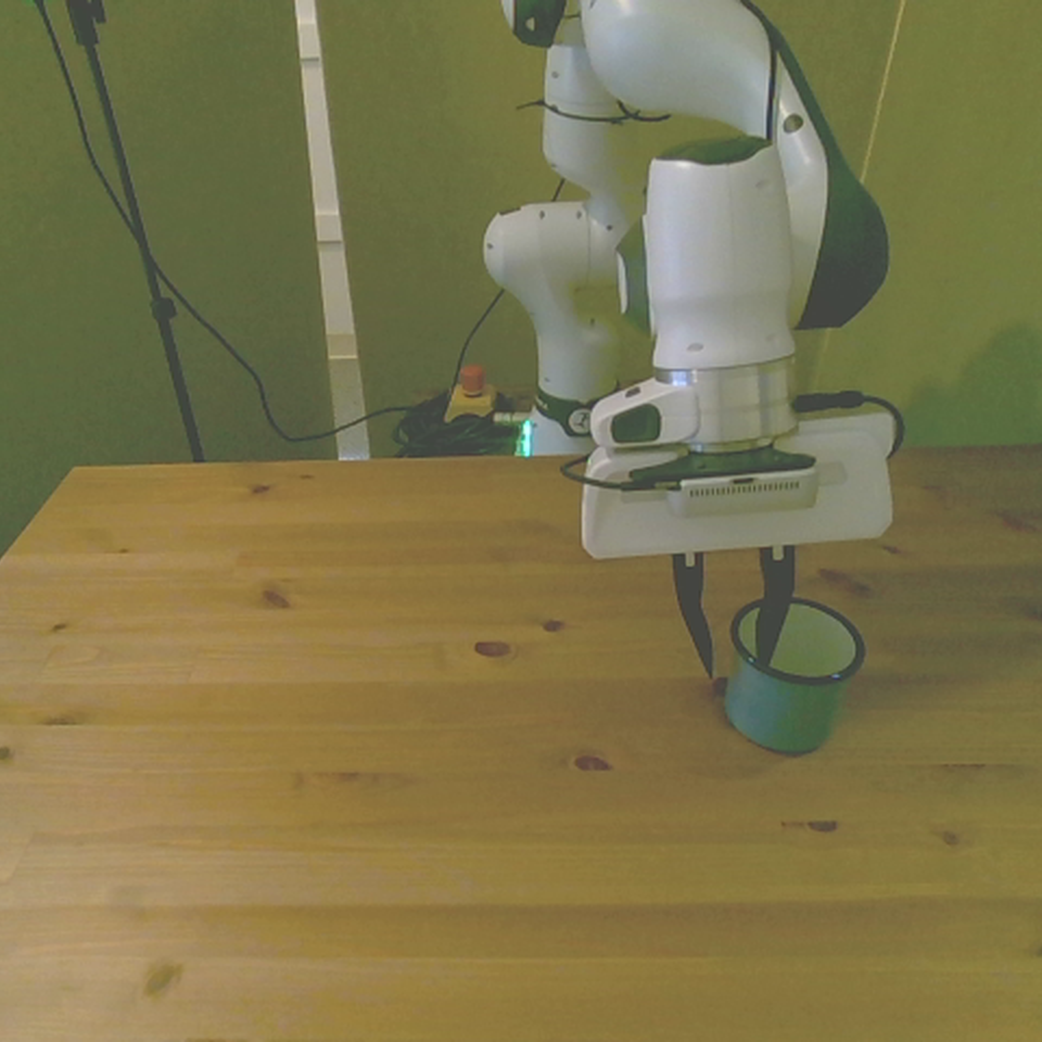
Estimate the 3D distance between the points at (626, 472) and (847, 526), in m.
0.15
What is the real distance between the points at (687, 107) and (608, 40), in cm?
8.1
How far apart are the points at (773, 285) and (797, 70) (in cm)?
23.6
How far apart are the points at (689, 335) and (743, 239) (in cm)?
6.1
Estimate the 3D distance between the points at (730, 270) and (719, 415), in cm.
8.5
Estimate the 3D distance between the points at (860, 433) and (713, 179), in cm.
18.3
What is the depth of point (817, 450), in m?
0.54
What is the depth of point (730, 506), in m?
0.56
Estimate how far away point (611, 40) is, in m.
0.66
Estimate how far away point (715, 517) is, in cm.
56.6
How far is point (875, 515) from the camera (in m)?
0.55
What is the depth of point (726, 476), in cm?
55.9
